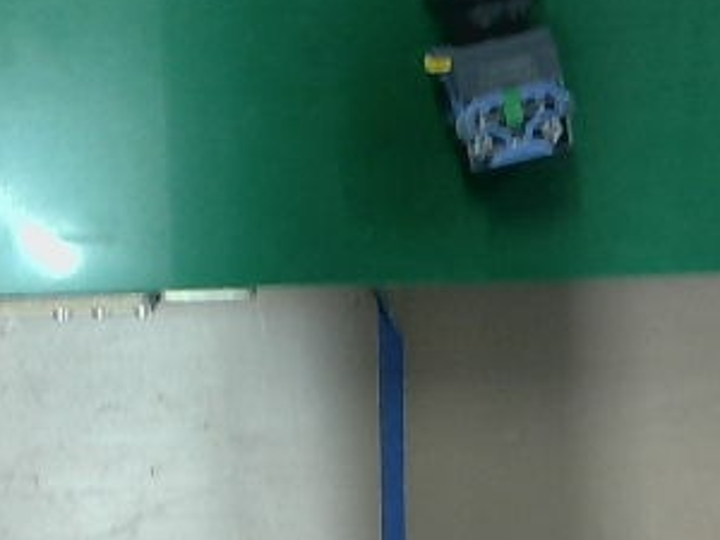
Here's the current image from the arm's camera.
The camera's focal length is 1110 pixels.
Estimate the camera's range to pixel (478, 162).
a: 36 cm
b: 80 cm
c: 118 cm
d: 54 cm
a
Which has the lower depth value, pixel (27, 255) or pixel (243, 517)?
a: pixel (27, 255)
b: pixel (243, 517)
a
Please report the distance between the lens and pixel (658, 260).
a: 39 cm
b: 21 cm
a
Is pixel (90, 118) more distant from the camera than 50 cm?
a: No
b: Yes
a
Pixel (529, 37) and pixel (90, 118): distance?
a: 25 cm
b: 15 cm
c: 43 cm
b
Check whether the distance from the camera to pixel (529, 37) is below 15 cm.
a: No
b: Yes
a
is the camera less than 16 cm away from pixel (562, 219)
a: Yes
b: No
b
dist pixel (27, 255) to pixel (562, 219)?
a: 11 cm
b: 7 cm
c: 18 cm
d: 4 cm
c
